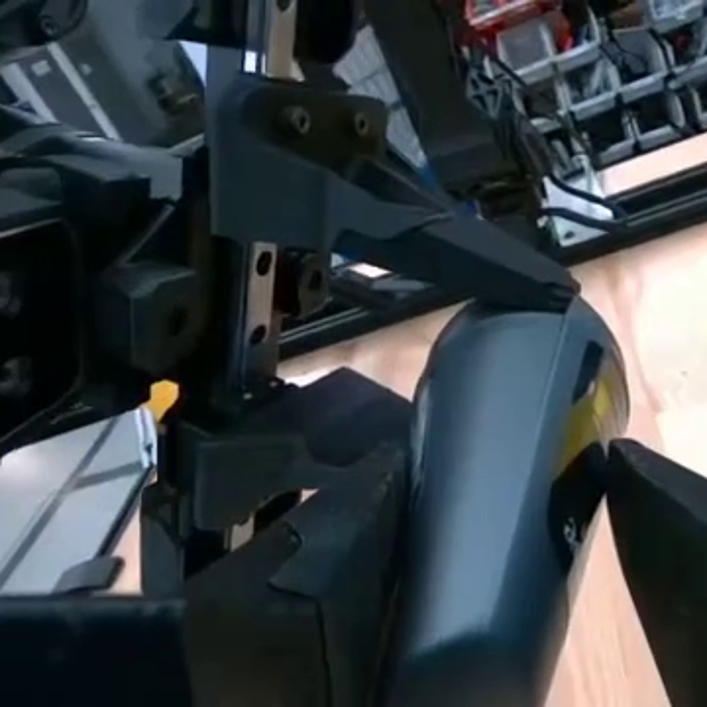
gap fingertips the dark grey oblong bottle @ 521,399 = 1.2 cm.
